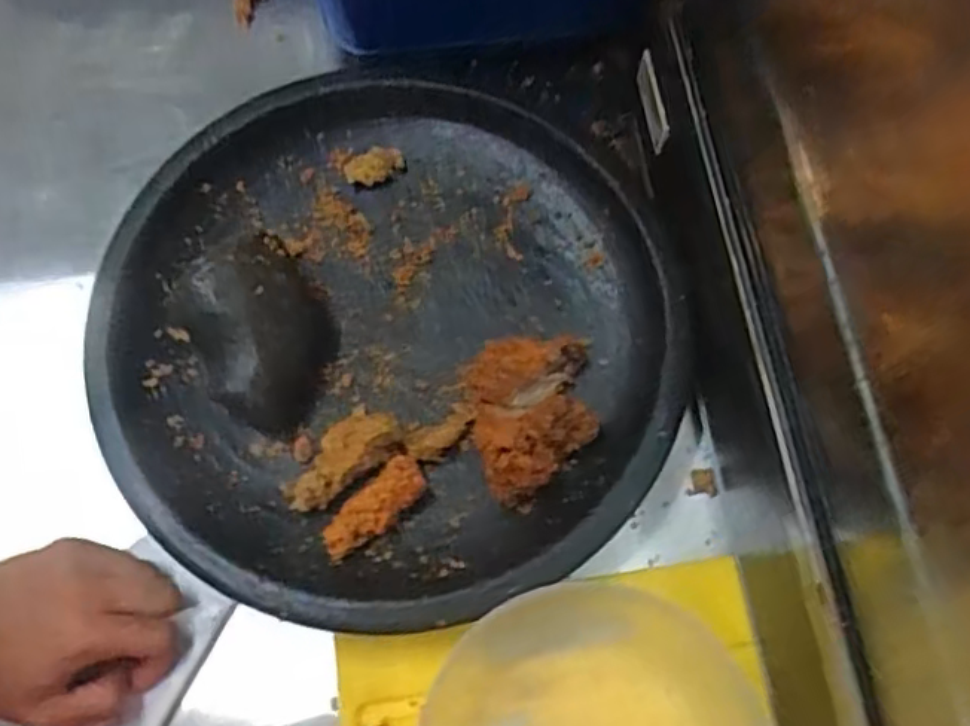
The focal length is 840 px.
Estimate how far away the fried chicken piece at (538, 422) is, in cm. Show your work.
Edge pixels: (520, 335), (520, 505)
Actual span ≈ 9.8 cm
Span in the image = 505 - 335 = 170 px
Depth = focal length · actual span / span in the image = 840 · 9.8 / 170 = 48.4 cm
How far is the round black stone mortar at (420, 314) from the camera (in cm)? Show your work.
Edge pixels: (83, 352), (693, 352)
Actual span ≈ 36.5 cm
Span in the image = 693 - 83 = 610 px
Depth = focal length · actual span / span in the image = 840 · 36.5 / 610 = 50.3 cm
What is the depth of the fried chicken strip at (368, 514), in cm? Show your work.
Edge pixels: (327, 552), (420, 465)
Actual span ≈ 7.1 cm
Span in the image = √((420 - 327)² + (552 - 465)²) = 127 px
Depth = focal length · actual span / span in the image = 840 · 7.1 / 127 = 47.0 cm
